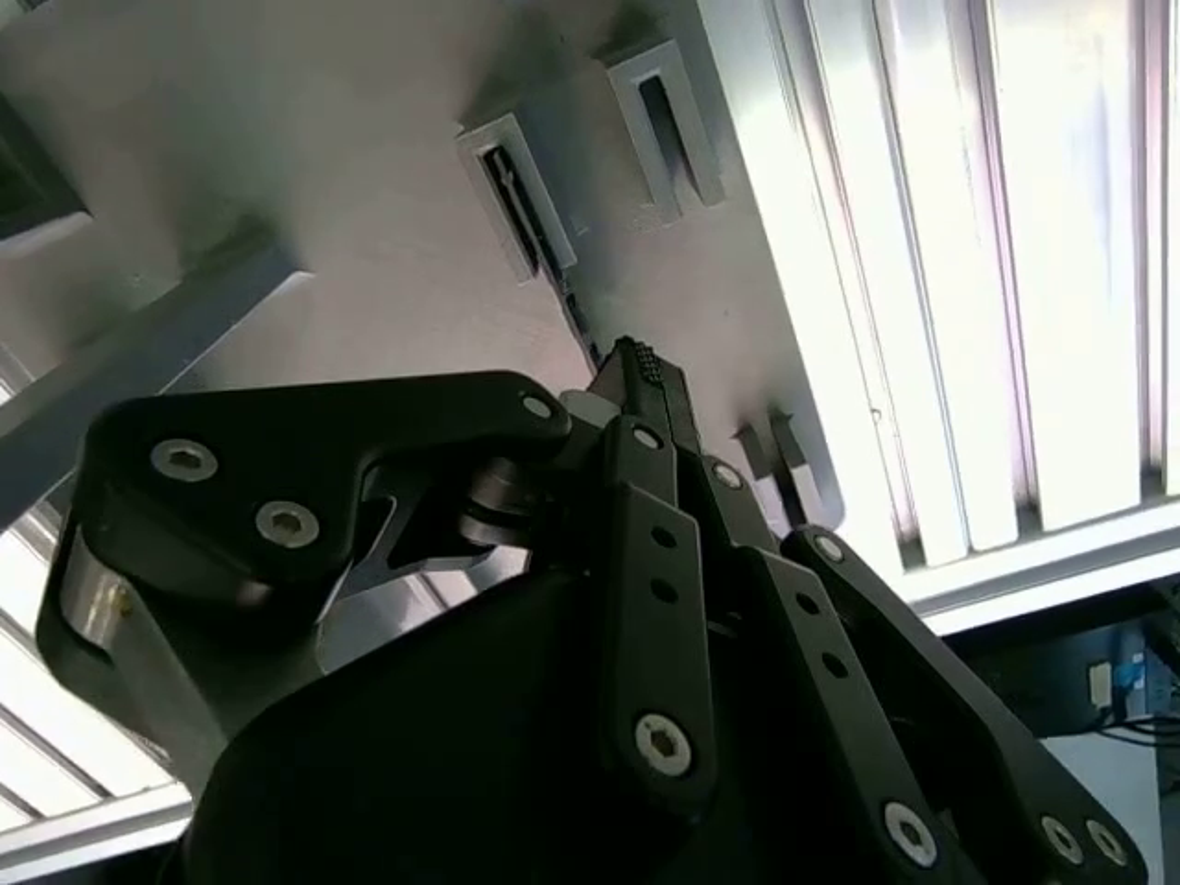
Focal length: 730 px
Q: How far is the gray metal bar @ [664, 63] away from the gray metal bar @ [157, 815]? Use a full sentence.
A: Going straight from the gray metal bar @ [664, 63] to the gray metal bar @ [157, 815] covers 380 mm.
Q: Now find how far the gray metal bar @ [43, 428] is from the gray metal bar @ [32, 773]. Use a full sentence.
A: Measured point to point, the gray metal bar @ [32, 773] and the gray metal bar @ [43, 428] are 306 mm apart.
